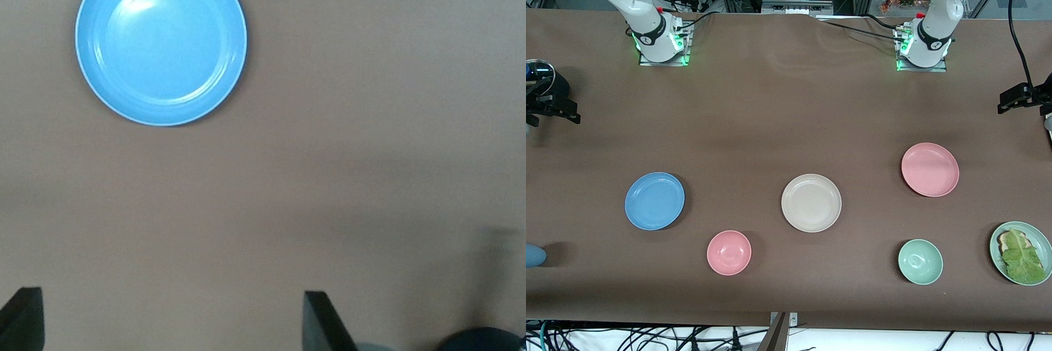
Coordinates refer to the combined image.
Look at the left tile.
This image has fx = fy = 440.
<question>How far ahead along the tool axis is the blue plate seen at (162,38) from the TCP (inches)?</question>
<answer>About 15.0 inches, forward only.</answer>
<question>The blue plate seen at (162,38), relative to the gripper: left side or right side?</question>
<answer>Going by the photo, left.</answer>
